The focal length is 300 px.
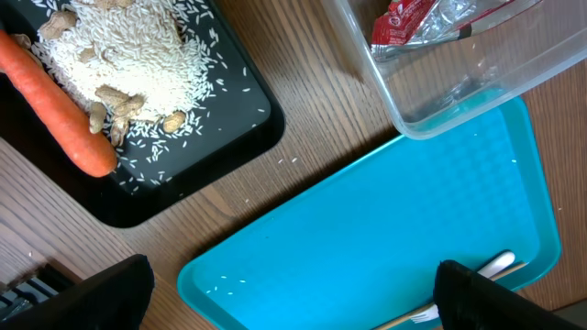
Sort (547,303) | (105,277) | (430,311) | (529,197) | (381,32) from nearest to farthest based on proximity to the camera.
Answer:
1. (105,277)
2. (381,32)
3. (529,197)
4. (430,311)
5. (547,303)

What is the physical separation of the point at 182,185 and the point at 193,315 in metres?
0.20

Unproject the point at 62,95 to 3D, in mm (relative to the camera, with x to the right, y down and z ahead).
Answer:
(-181, -55, 231)

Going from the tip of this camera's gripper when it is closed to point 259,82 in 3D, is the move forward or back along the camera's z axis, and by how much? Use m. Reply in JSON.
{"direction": "forward", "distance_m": 0.162}

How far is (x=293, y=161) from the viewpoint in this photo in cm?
29.8

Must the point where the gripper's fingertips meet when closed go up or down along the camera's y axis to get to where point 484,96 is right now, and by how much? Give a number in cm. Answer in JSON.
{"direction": "up", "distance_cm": 8.0}

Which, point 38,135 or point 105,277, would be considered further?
point 38,135

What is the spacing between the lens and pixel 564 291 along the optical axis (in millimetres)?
446

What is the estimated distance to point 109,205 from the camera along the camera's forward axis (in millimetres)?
271

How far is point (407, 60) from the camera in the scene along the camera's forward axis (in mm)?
262

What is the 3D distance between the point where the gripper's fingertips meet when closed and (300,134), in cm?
20.1

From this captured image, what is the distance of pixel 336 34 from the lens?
0.25m

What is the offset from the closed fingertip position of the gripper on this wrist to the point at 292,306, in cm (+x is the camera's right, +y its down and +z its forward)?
(-0.2, 15.2, 29.5)

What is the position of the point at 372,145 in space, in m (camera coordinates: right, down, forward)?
(0.079, -0.021, 0.300)

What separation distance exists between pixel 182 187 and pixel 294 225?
125 mm

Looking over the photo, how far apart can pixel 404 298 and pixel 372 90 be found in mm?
296

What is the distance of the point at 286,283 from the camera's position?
0.37 m

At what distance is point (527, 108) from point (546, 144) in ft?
0.18

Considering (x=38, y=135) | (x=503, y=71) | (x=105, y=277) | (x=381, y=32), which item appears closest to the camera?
(x=105, y=277)

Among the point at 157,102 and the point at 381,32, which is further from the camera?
the point at 157,102

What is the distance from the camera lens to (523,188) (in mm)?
343

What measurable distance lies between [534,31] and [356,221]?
23.1 centimetres

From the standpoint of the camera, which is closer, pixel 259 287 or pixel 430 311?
pixel 259 287

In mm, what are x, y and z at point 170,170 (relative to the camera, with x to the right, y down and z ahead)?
(-119, 5, 285)

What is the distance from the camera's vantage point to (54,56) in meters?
0.23

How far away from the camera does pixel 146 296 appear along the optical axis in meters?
0.09

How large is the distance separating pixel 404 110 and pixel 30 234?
394mm
